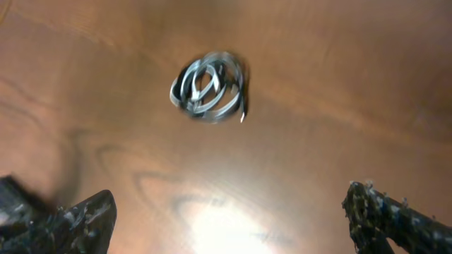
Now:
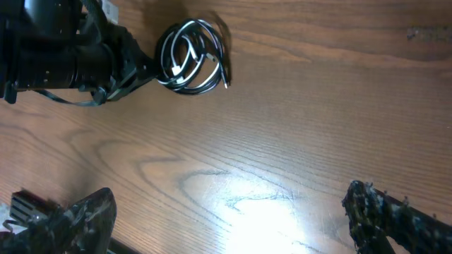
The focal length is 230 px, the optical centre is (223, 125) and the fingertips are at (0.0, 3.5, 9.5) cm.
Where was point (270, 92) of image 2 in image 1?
[280, 137]
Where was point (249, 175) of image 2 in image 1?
[246, 209]
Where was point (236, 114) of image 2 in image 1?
[245, 149]
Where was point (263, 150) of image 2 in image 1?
[263, 188]
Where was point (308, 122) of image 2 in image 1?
[311, 171]
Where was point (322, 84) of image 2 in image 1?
[329, 140]
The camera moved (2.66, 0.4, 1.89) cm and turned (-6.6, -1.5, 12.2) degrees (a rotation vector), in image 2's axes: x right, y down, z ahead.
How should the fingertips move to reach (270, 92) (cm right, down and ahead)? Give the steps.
Match in image 1: (280, 137)
Lens distortion: small
With the camera's turn undone = (280, 137) rotated by (6.6, 1.5, -12.2) degrees = (285, 98)
Parallax in x = 285 - 270 = 15 px
Pixels from centre = 285 - 223 = 62 px
Depth = (focal length * move right - pixels from centre * move ahead) / parallax = (230 * 2.66 - 62 * 1.89) / 15 = (611.8 - 117.18) / 15 = 494.62 / 15 = 33.0 cm
Right of the camera = (x - centre x) * depth / focal length = (270 - 223) * 33.0 / 230 = 6.7 cm
Down from the camera = (y - centre y) * depth / focal length = (92 - 125) * 33.0 / 230 = -4.7 cm
Offset = (right, down, depth) - fingertips = (6.7, -4.7, 33.0) - (0.0, 3.5, 9.5) = (6.7, -8.2, 23.5) cm
Between the fingers? no
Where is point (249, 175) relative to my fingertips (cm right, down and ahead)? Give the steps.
Match in image 1: (246, 209)
Lens distortion: small
With the camera's turn undone = (246, 209) rotated by (6.6, 1.5, -12.2) degrees = (265, 173)
Parallax in x = 265 - 249 = 16 px
Pixels from centre = 265 - 223 = 42 px
Depth = (focal length * move right - pixels from centre * move ahead) / parallax = (230 * 2.66 - 42 * 1.89) / 16 = (611.8 - 79.38) / 16 = 532.42 / 16 = 33.3 cm
Right of the camera = (x - centre x) * depth / focal length = (249 - 223) * 33.3 / 230 = 3.8 cm
Down from the camera = (y - centre y) * depth / focal length = (175 - 125) * 33.3 / 230 = 7.2 cm
Offset = (right, down, depth) - fingertips = (3.8, 7.2, 33.3) - (0.0, 3.5, 9.5) = (3.8, 3.7, 23.8) cm
Between the fingers? no
